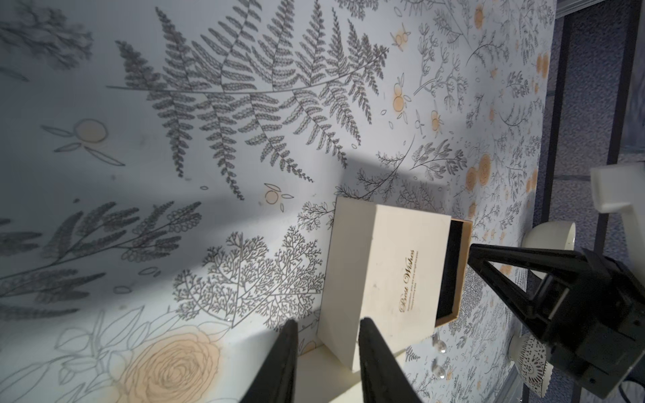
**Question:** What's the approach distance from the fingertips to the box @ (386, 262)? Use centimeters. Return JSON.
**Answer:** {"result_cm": 4.4}

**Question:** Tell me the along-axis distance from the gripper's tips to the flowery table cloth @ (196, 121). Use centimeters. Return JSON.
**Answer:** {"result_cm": 4.3}

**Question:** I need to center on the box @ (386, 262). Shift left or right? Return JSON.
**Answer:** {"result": "right"}

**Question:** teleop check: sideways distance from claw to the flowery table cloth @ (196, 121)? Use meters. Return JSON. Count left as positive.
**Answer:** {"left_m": 0.057}

